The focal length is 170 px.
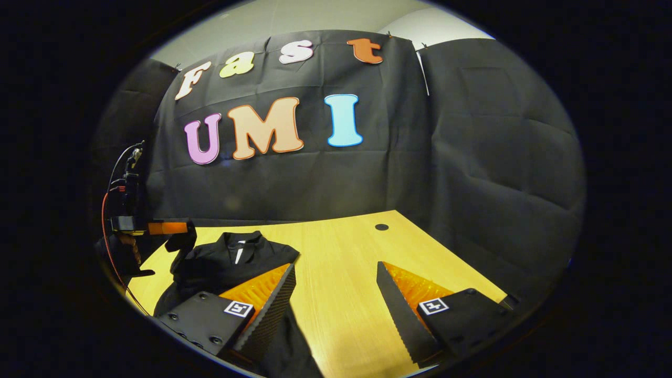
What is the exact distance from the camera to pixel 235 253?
0.495m

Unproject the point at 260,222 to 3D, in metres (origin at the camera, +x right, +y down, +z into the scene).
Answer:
(-0.383, 0.103, 0.868)

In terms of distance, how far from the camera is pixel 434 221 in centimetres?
90.1

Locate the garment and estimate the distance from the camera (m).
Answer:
(231,265), 0.423 m

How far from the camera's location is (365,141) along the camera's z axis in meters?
0.761

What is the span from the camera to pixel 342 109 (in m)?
0.705

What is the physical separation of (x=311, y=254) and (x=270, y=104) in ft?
2.530

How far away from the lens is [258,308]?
0.076 metres

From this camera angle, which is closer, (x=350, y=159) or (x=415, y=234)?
(x=415, y=234)

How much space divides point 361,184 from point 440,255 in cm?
52.5

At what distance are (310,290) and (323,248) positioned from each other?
0.204 metres

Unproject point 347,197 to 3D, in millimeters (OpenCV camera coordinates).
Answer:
(75, -46, 847)

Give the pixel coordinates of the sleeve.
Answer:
[185,264]

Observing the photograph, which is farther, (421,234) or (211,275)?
(421,234)

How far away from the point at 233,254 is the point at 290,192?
44.5 centimetres

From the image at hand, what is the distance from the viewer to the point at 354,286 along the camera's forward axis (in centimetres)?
36.5

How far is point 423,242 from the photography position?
1.699 ft

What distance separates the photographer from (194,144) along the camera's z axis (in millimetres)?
689

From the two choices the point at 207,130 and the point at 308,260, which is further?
the point at 207,130
